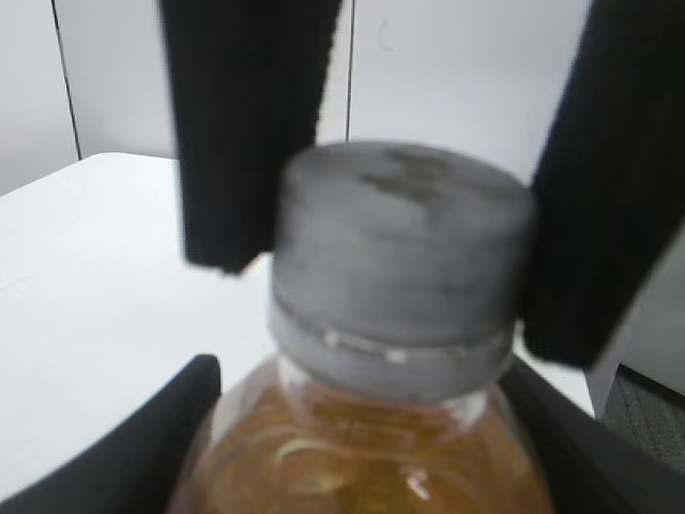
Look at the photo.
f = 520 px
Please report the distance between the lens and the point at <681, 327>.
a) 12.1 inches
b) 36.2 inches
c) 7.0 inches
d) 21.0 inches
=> b
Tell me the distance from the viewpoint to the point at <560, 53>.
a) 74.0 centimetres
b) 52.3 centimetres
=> b
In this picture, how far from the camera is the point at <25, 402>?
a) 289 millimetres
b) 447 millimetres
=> a
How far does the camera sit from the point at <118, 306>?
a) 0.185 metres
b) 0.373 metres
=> b
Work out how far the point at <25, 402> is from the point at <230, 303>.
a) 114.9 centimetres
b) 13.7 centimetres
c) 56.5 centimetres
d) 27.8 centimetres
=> b
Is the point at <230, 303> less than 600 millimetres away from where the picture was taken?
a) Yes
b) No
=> a
